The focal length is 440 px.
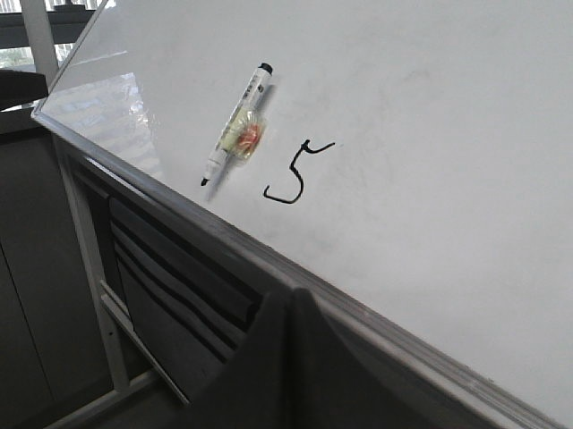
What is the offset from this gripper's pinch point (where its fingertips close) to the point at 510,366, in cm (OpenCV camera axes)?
(11.6, 5.4, 11.7)

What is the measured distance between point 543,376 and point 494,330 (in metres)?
0.031

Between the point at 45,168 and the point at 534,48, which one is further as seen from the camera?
the point at 45,168

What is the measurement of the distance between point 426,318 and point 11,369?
1116 mm

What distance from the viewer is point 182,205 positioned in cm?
45.0

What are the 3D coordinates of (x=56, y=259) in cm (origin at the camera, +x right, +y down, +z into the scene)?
(-52.7, 12.4, 100.0)

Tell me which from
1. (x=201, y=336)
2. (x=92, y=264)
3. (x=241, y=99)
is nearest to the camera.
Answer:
(x=241, y=99)

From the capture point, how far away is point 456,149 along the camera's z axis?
298 mm

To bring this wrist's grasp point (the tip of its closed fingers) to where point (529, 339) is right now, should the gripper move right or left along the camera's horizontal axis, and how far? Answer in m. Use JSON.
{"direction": "right", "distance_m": 0.126}

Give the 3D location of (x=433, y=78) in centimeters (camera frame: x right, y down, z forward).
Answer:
(10.8, -9.5, 32.9)

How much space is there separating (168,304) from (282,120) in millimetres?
344

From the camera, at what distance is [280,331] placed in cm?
9.0

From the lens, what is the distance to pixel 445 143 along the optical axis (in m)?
0.304

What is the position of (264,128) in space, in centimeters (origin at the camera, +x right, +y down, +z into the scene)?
(-2.4, -7.4, 42.2)

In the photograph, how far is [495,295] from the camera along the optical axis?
251 mm

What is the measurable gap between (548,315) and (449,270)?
57mm

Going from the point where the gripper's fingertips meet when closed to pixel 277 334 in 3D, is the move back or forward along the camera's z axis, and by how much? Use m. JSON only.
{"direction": "back", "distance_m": 0.029}

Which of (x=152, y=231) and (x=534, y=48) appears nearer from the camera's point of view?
(x=534, y=48)

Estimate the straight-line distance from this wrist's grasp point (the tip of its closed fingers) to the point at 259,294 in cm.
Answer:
29.1

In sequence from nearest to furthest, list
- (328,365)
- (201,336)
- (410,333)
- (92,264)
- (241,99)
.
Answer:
1. (328,365)
2. (410,333)
3. (241,99)
4. (201,336)
5. (92,264)

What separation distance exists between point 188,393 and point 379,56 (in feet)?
1.974

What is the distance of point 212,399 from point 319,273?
0.261 metres

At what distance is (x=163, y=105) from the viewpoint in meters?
0.552

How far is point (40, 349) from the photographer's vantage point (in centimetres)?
106.2

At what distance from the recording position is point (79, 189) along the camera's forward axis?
940mm

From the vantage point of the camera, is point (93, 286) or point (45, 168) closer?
point (45, 168)

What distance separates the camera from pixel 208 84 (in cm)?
50.8
